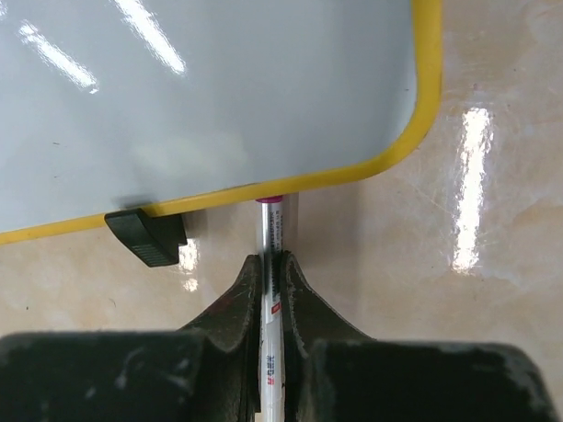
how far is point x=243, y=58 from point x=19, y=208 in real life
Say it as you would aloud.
eleven centimetres

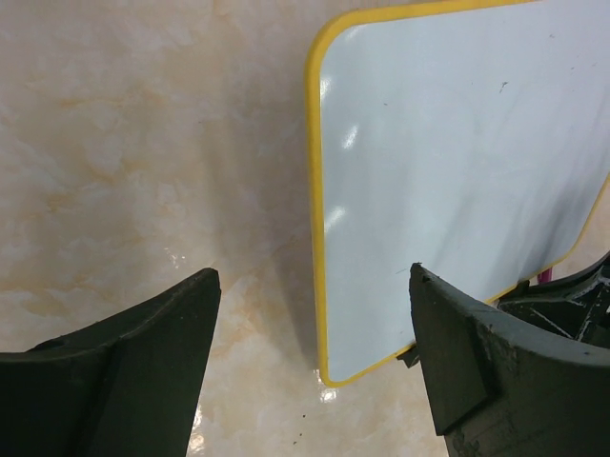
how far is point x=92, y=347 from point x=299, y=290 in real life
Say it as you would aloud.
twenty-six centimetres

